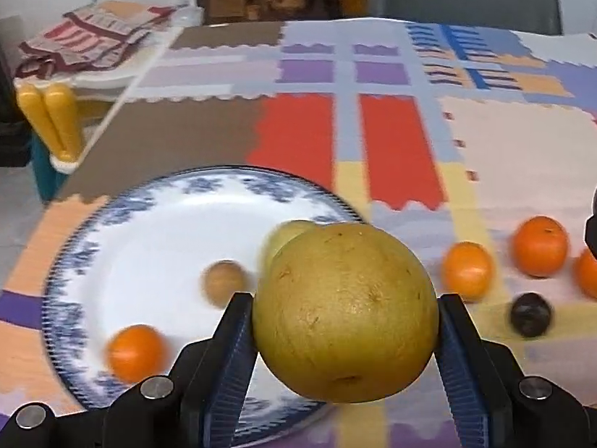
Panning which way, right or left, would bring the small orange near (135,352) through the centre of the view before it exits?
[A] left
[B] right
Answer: [A]
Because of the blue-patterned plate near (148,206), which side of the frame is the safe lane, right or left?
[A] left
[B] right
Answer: [B]
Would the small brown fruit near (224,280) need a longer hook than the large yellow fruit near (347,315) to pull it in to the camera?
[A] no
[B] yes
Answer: [B]
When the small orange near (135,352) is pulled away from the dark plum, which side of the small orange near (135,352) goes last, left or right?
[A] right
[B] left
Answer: [A]
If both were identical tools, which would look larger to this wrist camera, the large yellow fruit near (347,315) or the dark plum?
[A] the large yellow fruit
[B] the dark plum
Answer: [A]
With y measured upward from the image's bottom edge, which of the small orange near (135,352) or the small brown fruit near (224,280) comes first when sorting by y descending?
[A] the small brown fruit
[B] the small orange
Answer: [A]
